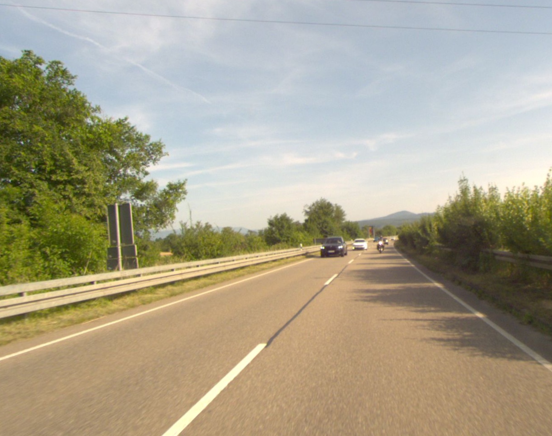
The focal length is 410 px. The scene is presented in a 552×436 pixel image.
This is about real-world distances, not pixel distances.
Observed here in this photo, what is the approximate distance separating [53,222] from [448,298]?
1430 cm

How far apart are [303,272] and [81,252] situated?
9.29 m

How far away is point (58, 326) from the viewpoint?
942 cm

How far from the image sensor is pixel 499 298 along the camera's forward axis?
8.47m

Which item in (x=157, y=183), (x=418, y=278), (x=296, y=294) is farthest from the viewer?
(x=157, y=183)

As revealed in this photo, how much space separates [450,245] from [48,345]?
45.3 ft

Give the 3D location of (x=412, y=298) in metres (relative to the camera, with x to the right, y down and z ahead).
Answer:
(3.70, 2.15, 10.40)

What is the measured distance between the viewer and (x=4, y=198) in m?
27.0

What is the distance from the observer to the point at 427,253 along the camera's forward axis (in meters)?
26.2

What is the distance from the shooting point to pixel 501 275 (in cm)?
1101

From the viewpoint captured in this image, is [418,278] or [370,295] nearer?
[370,295]

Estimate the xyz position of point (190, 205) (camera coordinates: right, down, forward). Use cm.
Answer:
(-543, -75, 3027)

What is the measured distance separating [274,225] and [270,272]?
3544 centimetres

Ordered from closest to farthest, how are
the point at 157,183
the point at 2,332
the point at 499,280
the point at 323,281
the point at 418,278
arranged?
the point at 2,332 → the point at 499,280 → the point at 418,278 → the point at 323,281 → the point at 157,183

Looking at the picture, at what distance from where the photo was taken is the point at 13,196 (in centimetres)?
2763

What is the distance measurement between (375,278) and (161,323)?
9.13 m

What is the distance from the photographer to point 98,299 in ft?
35.0

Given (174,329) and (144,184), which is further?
(144,184)

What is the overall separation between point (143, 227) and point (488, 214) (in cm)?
2964

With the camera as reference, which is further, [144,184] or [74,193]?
[144,184]

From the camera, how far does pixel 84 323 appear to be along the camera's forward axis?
962 centimetres

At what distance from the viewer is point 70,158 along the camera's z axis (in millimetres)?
31246

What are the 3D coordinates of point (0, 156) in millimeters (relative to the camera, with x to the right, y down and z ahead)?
(-16852, -3785, 30891)
